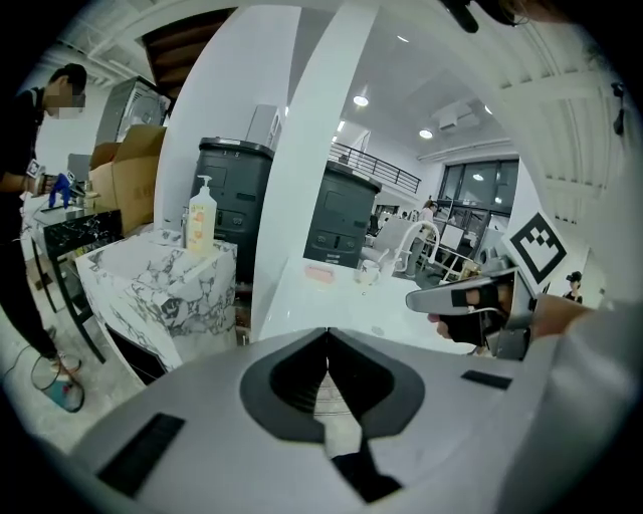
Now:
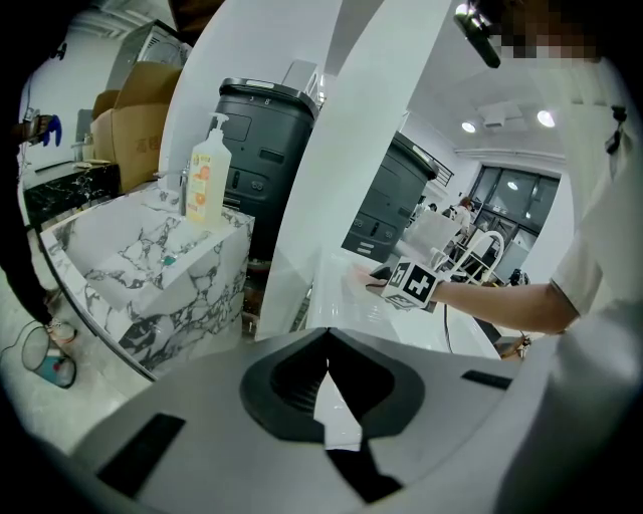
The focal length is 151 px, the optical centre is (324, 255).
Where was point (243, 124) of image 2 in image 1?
[221, 174]
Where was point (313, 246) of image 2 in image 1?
[282, 260]
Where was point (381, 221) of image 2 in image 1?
[341, 234]
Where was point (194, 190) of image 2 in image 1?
[193, 229]
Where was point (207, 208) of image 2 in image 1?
[203, 241]
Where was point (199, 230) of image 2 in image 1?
[198, 257]
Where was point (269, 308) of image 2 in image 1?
[257, 315]
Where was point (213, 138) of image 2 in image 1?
[203, 192]
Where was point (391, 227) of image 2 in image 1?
[351, 238]
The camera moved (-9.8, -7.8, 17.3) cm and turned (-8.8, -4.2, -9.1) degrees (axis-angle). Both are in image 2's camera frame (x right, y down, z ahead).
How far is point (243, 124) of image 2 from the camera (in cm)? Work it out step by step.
In image 1: (221, 174)
Lens distortion: too large to triangulate
Estimated depth ≈ 53.5 cm
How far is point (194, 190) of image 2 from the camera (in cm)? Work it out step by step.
In image 1: (193, 229)
Lens distortion: too large to triangulate
Estimated depth ≈ 31.6 cm
